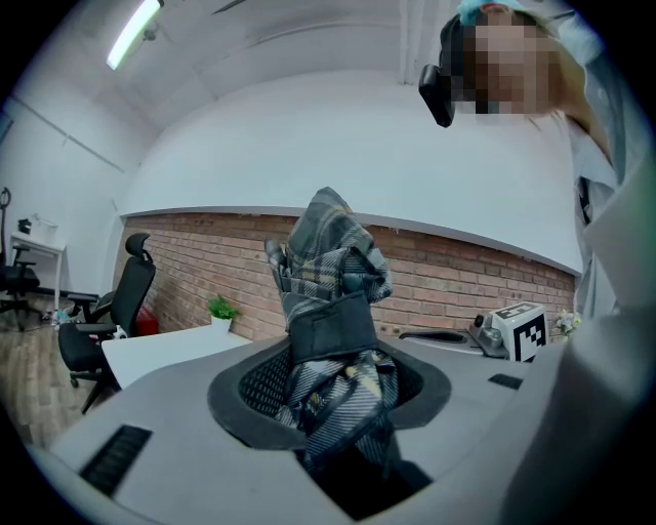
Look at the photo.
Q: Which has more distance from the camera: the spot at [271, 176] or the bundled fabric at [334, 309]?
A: spot at [271, 176]
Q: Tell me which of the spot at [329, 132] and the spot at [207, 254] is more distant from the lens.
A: spot at [207, 254]
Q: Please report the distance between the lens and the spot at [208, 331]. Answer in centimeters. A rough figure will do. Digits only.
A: 70
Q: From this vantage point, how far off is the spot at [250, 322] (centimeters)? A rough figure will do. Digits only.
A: 77
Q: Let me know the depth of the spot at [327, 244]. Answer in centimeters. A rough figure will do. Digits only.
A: 10
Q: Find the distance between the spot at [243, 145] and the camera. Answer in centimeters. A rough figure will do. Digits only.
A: 84
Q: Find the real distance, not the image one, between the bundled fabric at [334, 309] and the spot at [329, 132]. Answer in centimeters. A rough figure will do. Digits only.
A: 97
